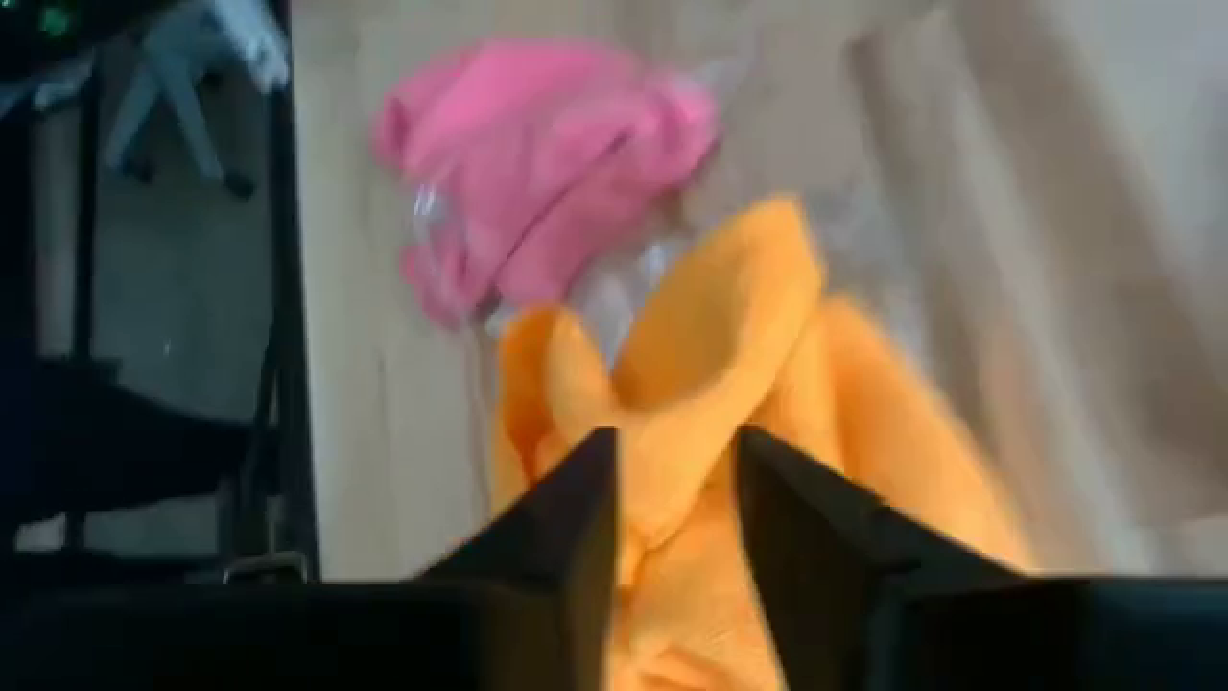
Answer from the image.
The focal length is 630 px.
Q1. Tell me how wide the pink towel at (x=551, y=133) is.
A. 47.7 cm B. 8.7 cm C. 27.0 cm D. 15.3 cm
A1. D. 15.3 cm

